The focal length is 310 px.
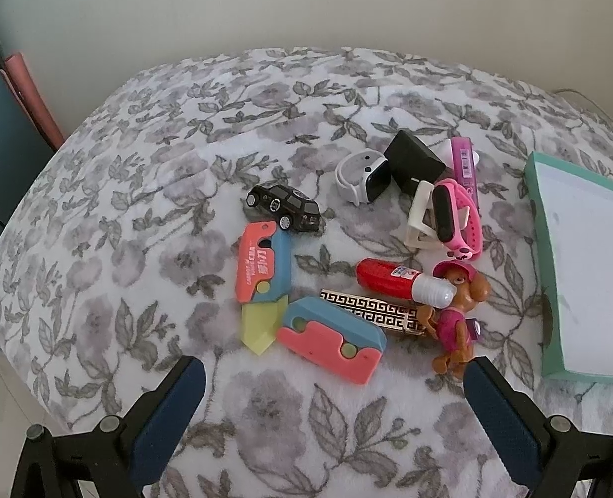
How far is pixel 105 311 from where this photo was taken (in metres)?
0.26

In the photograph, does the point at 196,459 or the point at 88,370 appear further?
the point at 88,370

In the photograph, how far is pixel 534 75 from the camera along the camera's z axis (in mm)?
386

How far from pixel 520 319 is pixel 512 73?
490 mm

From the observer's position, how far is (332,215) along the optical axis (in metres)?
0.28

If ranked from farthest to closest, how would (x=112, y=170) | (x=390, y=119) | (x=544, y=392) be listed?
(x=112, y=170), (x=390, y=119), (x=544, y=392)

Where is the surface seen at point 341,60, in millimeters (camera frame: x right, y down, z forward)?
(53, -328, 457)

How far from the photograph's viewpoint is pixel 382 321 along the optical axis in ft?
0.67

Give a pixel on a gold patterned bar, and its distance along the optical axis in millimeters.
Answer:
[369,313], 210 millimeters

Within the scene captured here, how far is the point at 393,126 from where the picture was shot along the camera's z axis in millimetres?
340

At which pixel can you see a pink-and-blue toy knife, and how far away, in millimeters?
[262,273], 233 millimeters

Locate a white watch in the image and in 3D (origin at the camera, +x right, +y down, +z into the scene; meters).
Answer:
(364,176), at (0.050, -0.063, 0.258)

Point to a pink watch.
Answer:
(456, 219)

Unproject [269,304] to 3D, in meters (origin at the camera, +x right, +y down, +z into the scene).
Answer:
(-0.028, 0.041, 0.226)

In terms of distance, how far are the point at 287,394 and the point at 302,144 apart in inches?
10.42

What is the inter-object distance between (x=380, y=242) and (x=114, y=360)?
0.884ft

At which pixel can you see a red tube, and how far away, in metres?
(394,278), 0.201 metres

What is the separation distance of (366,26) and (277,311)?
0.54 meters

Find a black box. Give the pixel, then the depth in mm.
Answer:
[414, 161], 251 mm

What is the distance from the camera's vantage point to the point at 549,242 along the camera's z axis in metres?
0.20

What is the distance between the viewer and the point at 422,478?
0.15 metres

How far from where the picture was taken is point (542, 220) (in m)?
0.22

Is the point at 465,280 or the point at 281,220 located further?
the point at 281,220
